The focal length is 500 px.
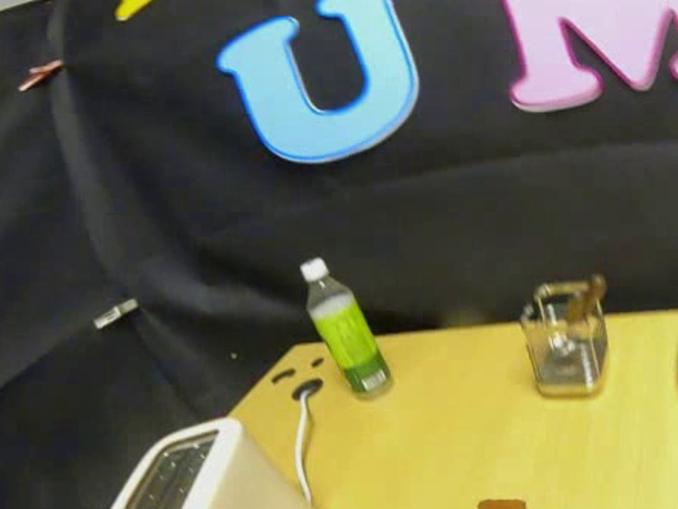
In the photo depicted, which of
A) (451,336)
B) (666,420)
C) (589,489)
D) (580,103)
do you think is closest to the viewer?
(589,489)

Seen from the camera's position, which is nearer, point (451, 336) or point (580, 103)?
point (580, 103)

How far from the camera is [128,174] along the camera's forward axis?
1057mm

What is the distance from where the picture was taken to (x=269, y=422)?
0.732 m

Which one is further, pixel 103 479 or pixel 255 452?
pixel 103 479

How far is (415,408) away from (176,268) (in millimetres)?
713

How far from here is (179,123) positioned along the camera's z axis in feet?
3.056

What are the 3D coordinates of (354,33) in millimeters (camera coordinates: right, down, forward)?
(-11, -383, 693)

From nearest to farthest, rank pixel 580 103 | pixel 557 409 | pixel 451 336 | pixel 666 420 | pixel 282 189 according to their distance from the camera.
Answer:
pixel 666 420
pixel 557 409
pixel 580 103
pixel 451 336
pixel 282 189

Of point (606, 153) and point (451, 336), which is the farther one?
point (451, 336)

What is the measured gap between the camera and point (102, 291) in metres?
1.113

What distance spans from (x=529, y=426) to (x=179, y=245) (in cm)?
85.0

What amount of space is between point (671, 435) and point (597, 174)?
0.397m

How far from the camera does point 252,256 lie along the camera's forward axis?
972 mm

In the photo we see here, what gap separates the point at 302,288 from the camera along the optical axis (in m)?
0.946

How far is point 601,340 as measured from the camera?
49.4 cm

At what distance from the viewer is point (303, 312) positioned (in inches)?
38.82

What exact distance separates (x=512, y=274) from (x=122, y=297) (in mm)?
897

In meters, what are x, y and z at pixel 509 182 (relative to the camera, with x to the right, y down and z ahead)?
(0.223, -0.121, 0.665)

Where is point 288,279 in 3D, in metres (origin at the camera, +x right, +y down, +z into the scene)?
(-0.095, 0.049, 0.953)

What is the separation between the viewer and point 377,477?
0.486m

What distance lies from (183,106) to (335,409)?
69.9cm

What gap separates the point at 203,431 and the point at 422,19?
0.627 meters
